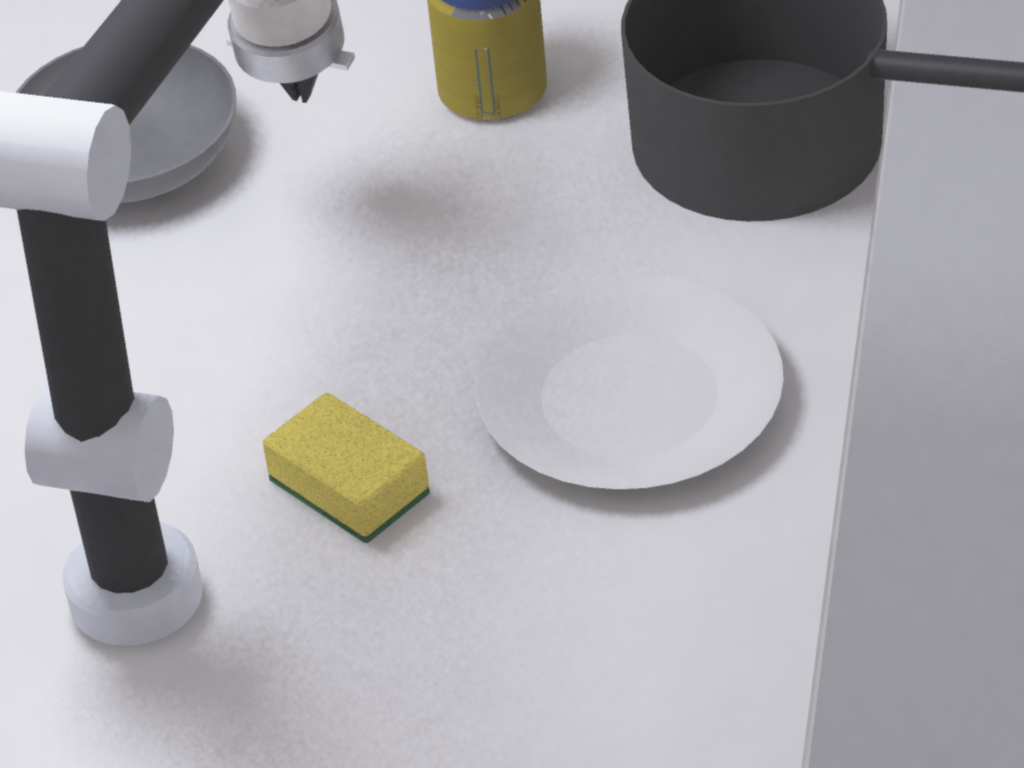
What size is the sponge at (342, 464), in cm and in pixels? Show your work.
Physical size ≈ 10.7 cm
Endpoints: (283, 425), (410, 508)
Size in the image = √((410 − 283)² + (508 − 425)²) = 152 px
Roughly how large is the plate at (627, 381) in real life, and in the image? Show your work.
Physical size ≈ 21.8 cm
Endpoints: (475, 381), (782, 381)
Size in the image = 782 − 475 = 307 px
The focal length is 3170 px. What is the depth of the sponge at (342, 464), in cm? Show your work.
Distance = focal length × physical size / size in the image = 3170 × 10.7 / 152 = 223.2 cm
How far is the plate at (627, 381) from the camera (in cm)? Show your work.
Distance = focal length × physical size / size in the image = 3170 × 21.8 / 307 = 225.1 cm
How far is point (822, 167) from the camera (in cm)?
236.9
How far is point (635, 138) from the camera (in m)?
2.43
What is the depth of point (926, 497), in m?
3.20
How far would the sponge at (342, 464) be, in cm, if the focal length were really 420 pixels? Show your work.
Distance = focal length × physical size / size in the image = 420 × 10.7 / 152 = 29.6 cm
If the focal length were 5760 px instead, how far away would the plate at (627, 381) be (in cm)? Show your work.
Distance = focal length × physical size / size in the image = 5760 × 21.8 / 307 = 409.0 cm
